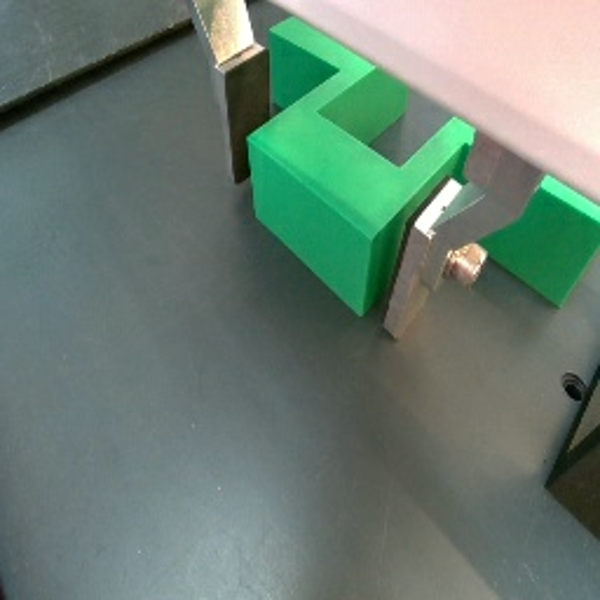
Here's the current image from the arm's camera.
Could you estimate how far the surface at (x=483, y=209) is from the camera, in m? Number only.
0.093
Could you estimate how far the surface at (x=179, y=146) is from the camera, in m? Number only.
0.190
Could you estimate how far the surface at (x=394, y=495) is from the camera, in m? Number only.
0.105
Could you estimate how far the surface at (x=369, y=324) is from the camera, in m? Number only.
0.133
